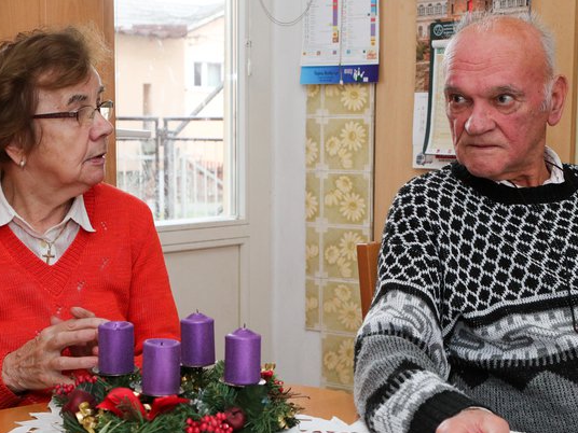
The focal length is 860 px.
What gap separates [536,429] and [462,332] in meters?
0.19

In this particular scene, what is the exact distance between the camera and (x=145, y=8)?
9.02 ft

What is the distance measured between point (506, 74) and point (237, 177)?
5.27 feet

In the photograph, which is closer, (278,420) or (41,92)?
(278,420)

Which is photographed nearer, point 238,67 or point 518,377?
point 518,377

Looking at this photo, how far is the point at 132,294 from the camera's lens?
1.70 meters

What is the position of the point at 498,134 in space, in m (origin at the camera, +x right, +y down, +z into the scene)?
(0.37, -0.15, 1.53)

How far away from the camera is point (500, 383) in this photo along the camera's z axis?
135cm

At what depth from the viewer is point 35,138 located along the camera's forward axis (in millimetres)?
1620

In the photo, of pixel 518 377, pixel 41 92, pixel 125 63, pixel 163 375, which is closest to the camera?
pixel 163 375

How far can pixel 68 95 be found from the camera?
1.66 meters

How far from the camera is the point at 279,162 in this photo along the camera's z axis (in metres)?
3.09

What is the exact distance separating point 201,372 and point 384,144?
188 centimetres

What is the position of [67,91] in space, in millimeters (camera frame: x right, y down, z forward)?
(-422, -239, 1653)

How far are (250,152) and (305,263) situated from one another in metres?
0.44

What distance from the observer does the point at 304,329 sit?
3.08m

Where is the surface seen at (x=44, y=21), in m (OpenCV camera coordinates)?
(-0.54, -0.43, 1.93)

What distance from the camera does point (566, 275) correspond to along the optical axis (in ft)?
4.66

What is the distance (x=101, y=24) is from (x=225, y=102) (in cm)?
101

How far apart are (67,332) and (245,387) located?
38 cm

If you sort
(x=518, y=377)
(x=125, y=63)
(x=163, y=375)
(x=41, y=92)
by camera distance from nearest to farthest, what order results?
(x=163, y=375), (x=518, y=377), (x=41, y=92), (x=125, y=63)

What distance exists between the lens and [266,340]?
123 inches

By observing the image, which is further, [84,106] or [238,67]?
[238,67]
